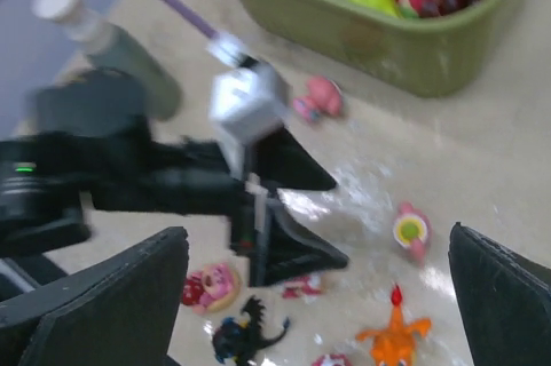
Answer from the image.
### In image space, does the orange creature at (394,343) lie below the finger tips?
Yes.

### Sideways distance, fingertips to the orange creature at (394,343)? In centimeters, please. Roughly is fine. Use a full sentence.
To be in line with the orange creature at (394,343), the fingertips should slide 7 centimeters right.

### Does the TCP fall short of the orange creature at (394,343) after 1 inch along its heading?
yes

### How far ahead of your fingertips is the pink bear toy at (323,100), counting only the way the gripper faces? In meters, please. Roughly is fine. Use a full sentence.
Only counting the approach direction, the pink bear toy at (323,100) is forward of the fingertip plane by 0.34 meters.

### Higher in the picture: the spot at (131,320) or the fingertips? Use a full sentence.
The fingertips are higher in the picture.

